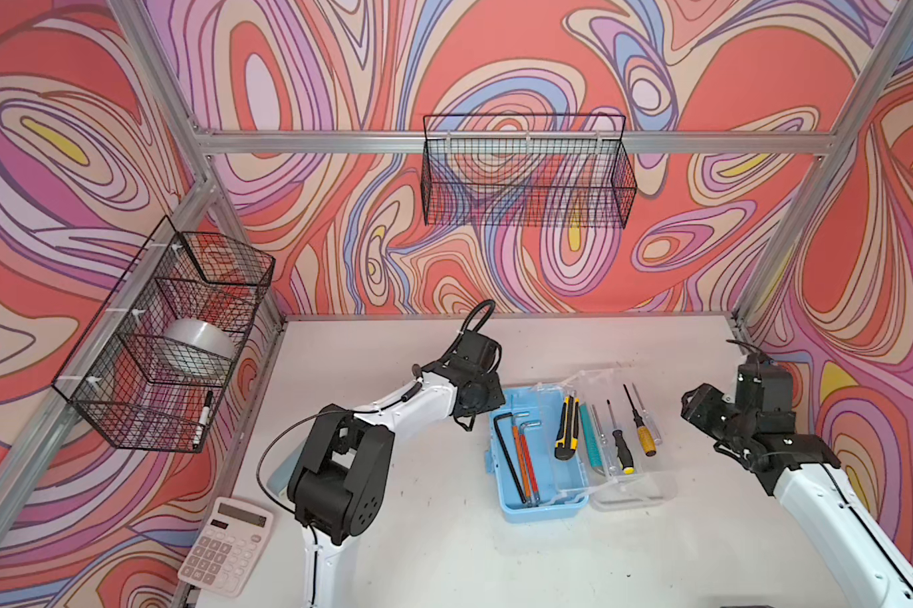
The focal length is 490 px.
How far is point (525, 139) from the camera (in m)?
0.895
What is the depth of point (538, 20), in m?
0.805
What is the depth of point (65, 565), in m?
0.646
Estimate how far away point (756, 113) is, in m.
0.918
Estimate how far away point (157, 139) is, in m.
0.841
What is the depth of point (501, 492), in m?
0.864
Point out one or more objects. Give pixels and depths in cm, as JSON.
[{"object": "grey duct tape roll", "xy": [201, 333], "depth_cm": 75.5}, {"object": "white calculator", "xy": [228, 536], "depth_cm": 85.8}]
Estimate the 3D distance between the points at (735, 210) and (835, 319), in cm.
30.8
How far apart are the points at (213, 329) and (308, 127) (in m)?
0.433
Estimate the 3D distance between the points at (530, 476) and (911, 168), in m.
0.816
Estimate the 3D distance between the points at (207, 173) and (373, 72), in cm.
38.1
